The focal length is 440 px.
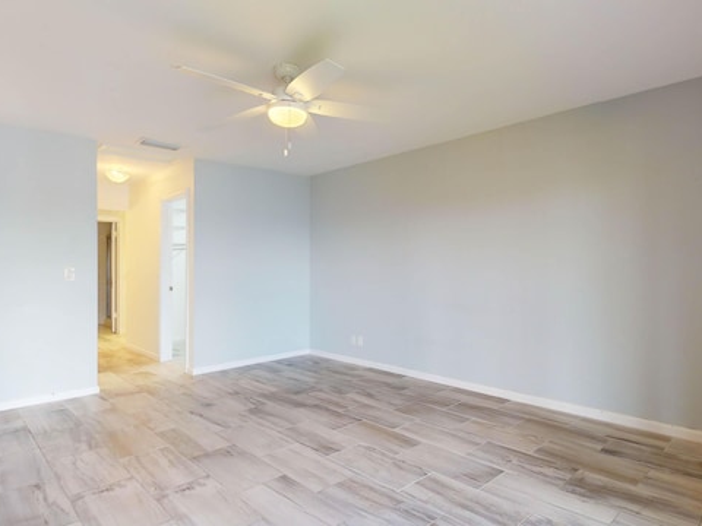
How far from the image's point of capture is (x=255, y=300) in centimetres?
578

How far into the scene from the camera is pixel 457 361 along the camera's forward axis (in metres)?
4.40

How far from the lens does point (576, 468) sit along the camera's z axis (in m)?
2.57

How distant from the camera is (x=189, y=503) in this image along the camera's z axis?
242 centimetres

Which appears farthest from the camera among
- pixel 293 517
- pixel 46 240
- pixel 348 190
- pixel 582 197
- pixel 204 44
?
pixel 348 190

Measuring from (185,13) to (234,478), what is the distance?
2.57 metres

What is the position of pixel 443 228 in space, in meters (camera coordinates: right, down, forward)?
(0.97, -0.36, 4.53)

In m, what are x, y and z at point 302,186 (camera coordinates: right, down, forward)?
(-0.67, -1.07, 6.29)

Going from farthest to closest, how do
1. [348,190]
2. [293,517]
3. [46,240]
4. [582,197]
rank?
[348,190] > [46,240] > [582,197] > [293,517]

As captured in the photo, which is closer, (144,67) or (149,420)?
(144,67)

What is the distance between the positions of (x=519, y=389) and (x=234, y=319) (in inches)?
135

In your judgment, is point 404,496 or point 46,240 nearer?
point 404,496

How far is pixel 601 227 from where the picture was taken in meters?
3.31

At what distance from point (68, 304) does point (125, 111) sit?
1.96m

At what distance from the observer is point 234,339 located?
5.58m

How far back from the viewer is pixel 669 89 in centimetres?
296

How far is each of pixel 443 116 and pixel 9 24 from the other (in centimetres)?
286

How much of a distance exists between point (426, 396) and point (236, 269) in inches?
113

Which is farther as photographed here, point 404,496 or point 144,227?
point 144,227

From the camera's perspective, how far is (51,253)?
173 inches

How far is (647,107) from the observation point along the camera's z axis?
10.1ft

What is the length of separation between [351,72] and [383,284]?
2.78 m

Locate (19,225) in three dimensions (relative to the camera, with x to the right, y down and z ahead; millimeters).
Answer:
(-2921, -331, 4225)
